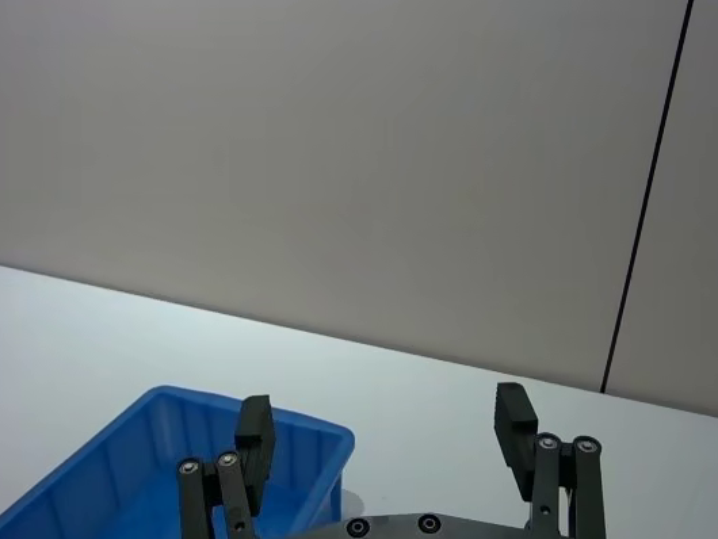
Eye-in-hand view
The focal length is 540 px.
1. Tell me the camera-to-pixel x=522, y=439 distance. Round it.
~0.15 metres
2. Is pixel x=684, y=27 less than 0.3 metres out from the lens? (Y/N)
N
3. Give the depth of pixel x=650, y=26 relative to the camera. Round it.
~0.43 metres
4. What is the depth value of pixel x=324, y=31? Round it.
~0.54 metres
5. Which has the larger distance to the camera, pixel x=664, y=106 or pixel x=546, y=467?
Pixel x=664, y=106
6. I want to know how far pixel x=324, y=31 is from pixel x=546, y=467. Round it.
~0.51 metres
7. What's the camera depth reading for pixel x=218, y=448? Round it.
~0.43 metres
